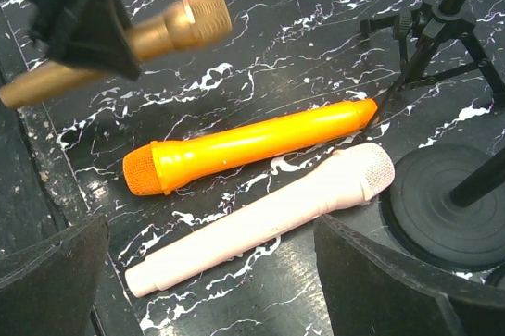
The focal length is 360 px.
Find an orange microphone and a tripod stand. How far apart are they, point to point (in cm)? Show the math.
Orange microphone: pixel (161, 167), depth ≈ 30.8 cm
Tripod stand: pixel (446, 202), depth ≈ 29.1 cm
Gap in the image plane ≈ 23.3 cm
Depth gap = 30.8 − 29.1 = 1.7 cm
Straight-line distance = √(gap in the image plane² + depth gap²) = √(23.3² + 1.7²) = 23.4 cm
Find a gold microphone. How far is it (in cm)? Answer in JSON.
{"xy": [195, 21], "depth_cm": 29.4}
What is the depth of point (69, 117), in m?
0.401
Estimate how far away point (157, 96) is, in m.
0.395
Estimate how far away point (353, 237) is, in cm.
11.4
